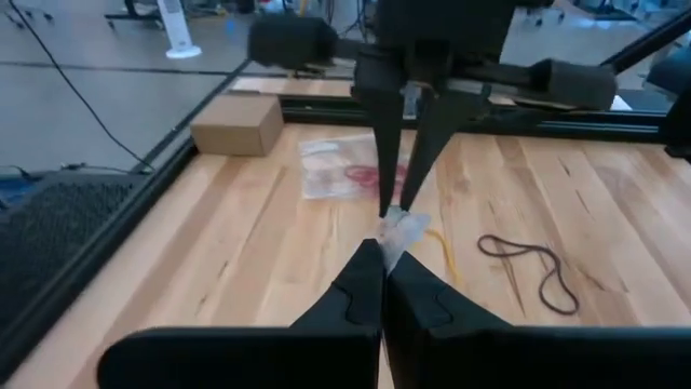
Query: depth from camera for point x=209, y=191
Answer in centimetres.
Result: 46.7
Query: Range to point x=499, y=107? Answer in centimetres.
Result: 58.7
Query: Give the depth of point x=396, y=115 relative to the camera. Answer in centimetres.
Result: 18.6
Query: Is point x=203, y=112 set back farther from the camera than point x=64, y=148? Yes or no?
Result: No.
